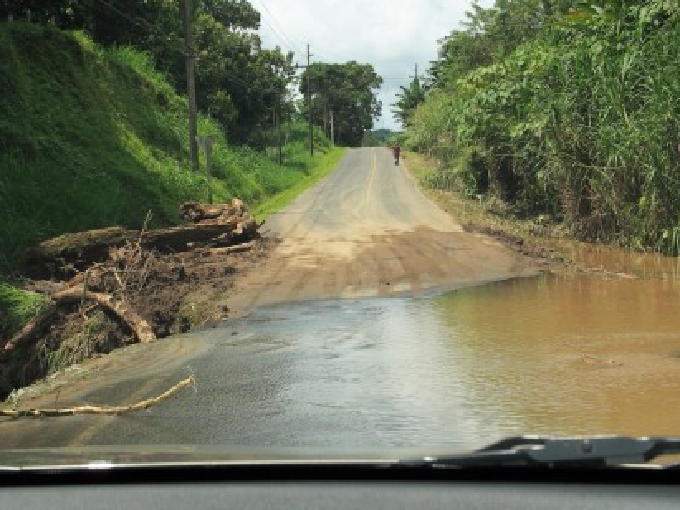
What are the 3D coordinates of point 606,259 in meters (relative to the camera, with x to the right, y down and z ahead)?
(5.18, 0.08, 17.53)

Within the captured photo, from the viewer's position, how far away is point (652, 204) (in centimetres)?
1809

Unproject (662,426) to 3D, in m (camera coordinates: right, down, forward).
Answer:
(2.31, 1.23, 6.44)

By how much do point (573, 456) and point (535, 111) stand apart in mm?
21640

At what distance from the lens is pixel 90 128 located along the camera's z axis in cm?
2411

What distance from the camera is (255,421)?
22.7 ft

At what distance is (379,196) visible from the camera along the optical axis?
3372cm

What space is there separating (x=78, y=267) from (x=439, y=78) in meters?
43.8

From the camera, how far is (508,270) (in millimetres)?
16057

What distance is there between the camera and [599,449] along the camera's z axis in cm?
222

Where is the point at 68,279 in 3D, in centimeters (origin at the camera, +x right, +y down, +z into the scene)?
(-438, 39, 1461)

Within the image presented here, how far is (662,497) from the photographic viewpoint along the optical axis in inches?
84.0

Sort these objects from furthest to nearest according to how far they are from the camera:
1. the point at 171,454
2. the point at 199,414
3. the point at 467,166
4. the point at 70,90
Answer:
the point at 467,166, the point at 70,90, the point at 199,414, the point at 171,454

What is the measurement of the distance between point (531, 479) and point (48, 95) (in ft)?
77.4

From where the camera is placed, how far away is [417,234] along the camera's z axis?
68.9ft

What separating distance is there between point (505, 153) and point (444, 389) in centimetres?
1953

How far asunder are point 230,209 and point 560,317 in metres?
10.1

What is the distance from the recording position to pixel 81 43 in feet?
90.4

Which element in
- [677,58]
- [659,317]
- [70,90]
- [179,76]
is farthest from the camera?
[179,76]

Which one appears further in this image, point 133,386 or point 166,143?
point 166,143

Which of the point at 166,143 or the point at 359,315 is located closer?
the point at 359,315

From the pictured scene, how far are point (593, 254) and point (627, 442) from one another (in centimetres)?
1664

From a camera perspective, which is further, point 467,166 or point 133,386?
point 467,166
